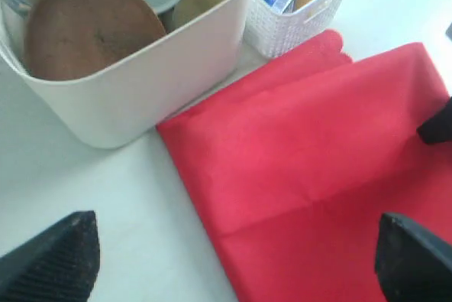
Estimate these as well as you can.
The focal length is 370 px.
In gripper-forward terms, how far away is the bin seen at x=148, y=86 from the tips, in m? A rough figure will do.
=> 0.25
Sideways, where's the bin seen at x=148, y=86 compared to the fingertips, in m? A rough figure will do.
=> 0.09 to the left
